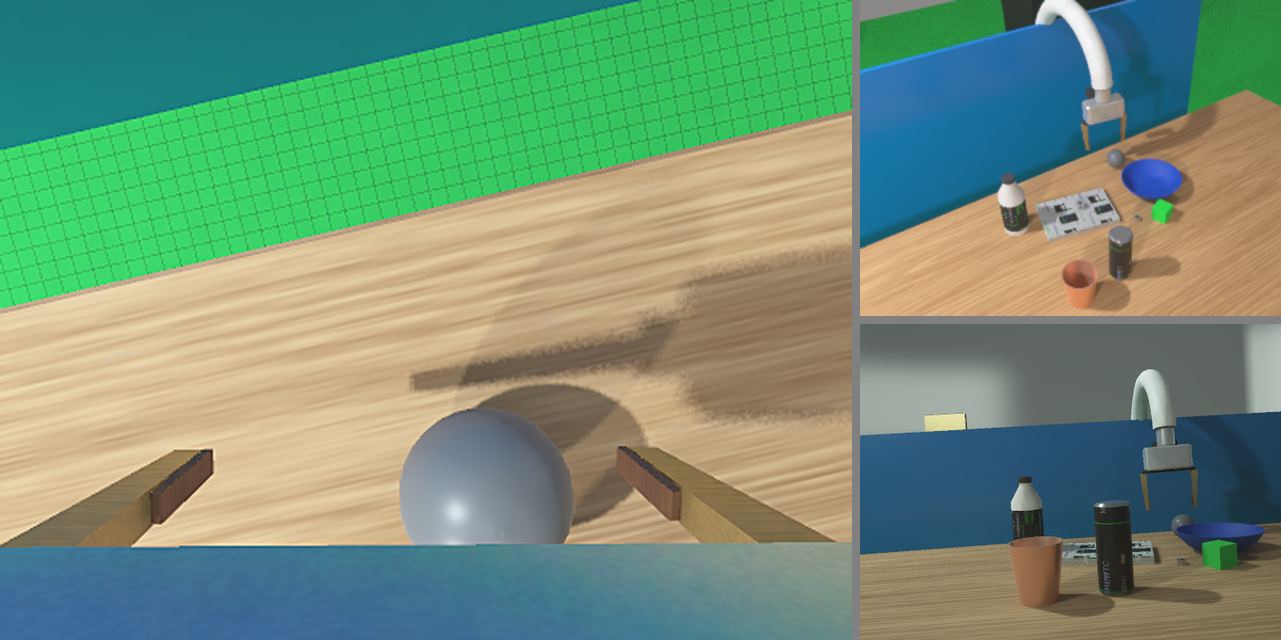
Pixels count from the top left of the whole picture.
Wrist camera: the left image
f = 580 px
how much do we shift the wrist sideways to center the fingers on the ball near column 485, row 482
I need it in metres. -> Right 0.020 m
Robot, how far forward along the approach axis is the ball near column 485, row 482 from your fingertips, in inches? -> Around 0.6 in
